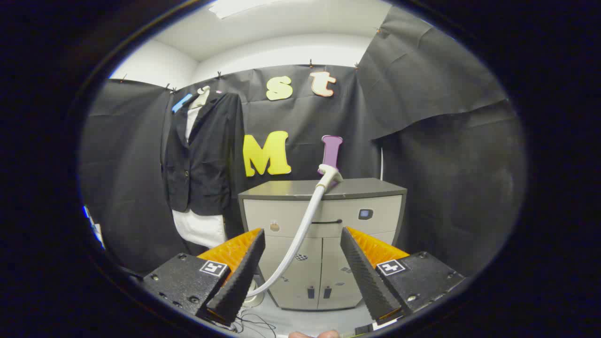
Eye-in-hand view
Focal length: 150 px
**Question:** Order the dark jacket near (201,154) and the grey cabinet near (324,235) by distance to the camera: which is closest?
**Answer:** grey cabinet

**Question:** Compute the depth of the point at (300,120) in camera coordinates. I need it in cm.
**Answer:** 94.3

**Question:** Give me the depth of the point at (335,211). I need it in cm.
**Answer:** 41.9

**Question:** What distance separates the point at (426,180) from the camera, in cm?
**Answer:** 48.0

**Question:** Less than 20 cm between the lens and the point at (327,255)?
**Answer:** no

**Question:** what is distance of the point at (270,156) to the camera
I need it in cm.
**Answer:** 94.5

